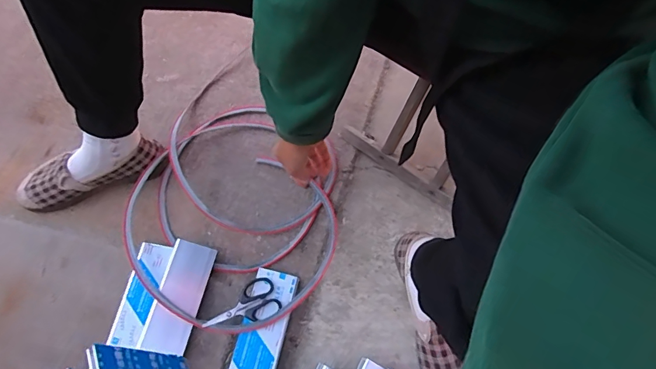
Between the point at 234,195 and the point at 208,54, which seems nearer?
the point at 234,195

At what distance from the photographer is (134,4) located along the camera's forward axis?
1.616 ft

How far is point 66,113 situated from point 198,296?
48.7 centimetres

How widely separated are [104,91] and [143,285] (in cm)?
28.9

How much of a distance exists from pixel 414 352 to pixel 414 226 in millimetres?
199

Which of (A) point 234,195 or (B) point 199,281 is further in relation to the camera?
(A) point 234,195

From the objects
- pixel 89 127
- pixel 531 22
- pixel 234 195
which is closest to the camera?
pixel 531 22

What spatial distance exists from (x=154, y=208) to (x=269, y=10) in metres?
0.490

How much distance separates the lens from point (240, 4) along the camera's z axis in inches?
23.70

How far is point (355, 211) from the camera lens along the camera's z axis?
73.8cm

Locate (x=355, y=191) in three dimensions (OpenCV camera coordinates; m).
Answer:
(0.048, 0.013, 0.751)

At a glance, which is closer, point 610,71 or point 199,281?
point 610,71

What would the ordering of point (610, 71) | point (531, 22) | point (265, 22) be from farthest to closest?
point (265, 22) > point (531, 22) > point (610, 71)

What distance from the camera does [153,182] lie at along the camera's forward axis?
0.752 meters

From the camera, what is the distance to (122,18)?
49.0 cm

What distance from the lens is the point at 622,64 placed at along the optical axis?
0.231 meters

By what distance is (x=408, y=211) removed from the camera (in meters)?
0.733

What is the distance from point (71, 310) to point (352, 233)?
0.463m

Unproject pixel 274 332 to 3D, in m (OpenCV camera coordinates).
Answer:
(-0.080, 0.220, 0.633)

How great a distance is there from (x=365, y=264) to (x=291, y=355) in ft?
0.593

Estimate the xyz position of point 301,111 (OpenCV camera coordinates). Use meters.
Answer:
(-0.031, -0.085, 0.496)

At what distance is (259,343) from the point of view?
627mm

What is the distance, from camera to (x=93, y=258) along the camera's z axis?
2.332 ft
